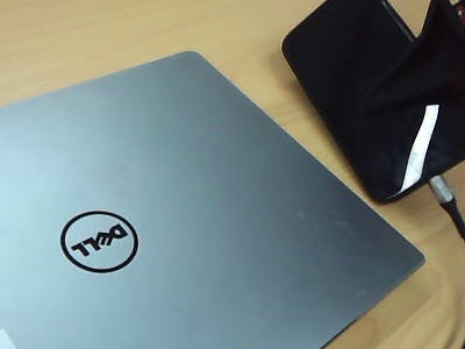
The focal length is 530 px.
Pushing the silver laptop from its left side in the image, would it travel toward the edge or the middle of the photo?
the middle

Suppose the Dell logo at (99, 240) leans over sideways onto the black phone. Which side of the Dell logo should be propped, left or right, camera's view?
right

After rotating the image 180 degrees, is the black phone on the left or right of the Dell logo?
left

